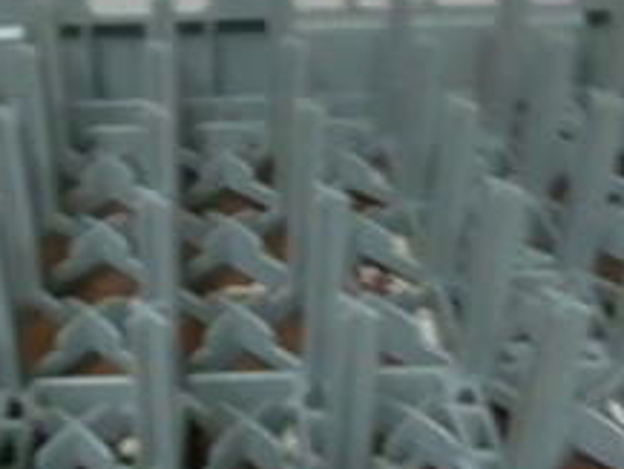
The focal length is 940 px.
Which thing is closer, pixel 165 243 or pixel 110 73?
pixel 165 243

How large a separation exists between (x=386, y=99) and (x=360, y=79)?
1.7cm

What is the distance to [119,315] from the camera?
34.5 centimetres

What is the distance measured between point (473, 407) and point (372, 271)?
81 millimetres

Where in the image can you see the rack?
(450, 300)

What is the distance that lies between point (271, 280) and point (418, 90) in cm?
14.4

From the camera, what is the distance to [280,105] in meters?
0.46

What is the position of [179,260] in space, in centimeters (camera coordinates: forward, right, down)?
(38.6, -5.5, 1.0)

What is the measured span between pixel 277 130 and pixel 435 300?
130 millimetres

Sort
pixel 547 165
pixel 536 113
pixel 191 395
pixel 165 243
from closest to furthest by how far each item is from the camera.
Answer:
pixel 191 395 < pixel 165 243 < pixel 547 165 < pixel 536 113

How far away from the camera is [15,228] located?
361 mm

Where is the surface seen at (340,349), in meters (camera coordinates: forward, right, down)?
(0.244, 0.007, 0.029)

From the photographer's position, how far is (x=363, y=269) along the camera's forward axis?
1.258 ft

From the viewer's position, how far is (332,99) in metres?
0.48

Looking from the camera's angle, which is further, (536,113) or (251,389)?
(536,113)

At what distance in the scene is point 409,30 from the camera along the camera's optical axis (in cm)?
46.6

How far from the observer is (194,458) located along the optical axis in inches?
11.84

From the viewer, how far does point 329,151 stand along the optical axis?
0.43m
